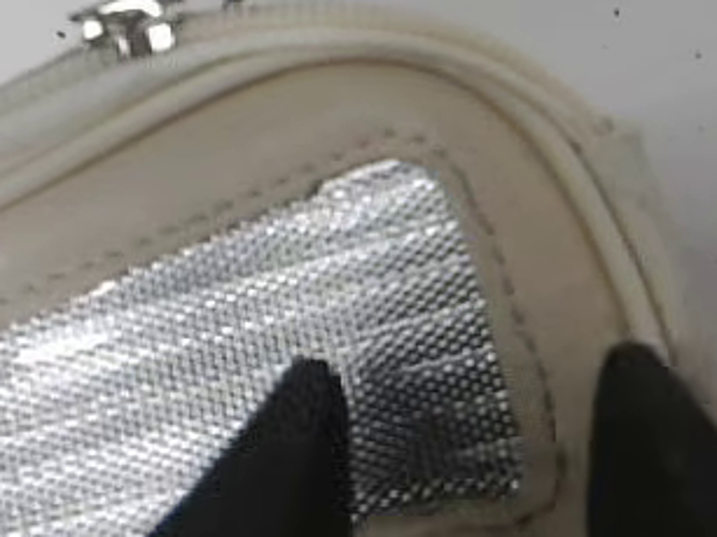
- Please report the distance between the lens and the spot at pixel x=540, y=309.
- 13.0 centimetres
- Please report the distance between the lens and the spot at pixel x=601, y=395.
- 11.0 centimetres
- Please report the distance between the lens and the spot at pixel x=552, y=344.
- 12.9 centimetres
